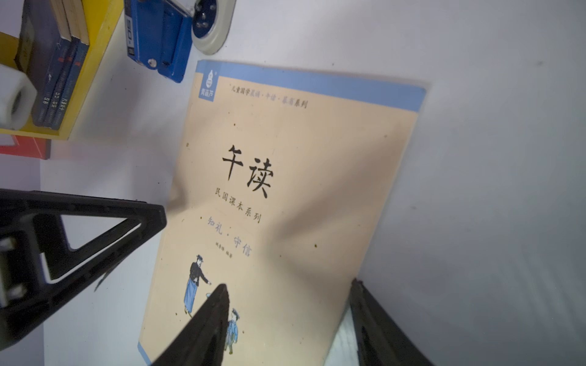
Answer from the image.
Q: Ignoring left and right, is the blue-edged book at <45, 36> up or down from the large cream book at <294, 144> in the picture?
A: Up
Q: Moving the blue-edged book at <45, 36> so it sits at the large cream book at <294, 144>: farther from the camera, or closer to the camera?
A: Closer
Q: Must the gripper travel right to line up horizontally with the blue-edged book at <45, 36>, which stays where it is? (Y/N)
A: N
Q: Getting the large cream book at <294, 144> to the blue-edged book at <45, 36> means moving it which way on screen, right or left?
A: Left
